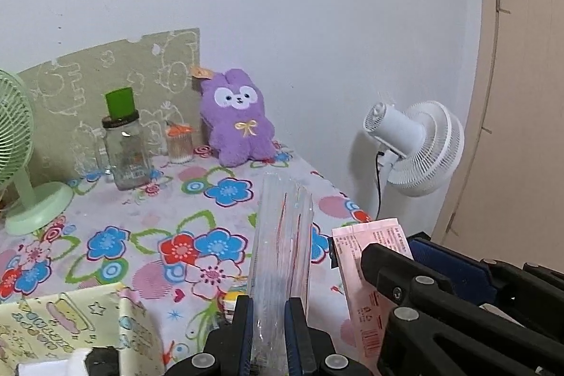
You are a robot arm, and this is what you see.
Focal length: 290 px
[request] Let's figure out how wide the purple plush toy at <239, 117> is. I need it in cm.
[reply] Approximately 13.0cm.
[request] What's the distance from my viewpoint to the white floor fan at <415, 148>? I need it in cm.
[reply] Approximately 68.4cm.
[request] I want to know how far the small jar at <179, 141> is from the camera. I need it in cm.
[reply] Approximately 56.3cm.
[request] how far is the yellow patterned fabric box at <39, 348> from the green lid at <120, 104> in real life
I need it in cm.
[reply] Approximately 40.1cm.
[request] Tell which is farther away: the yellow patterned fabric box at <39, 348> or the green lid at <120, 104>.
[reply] The green lid.
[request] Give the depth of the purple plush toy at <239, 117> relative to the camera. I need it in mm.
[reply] Approximately 544mm.
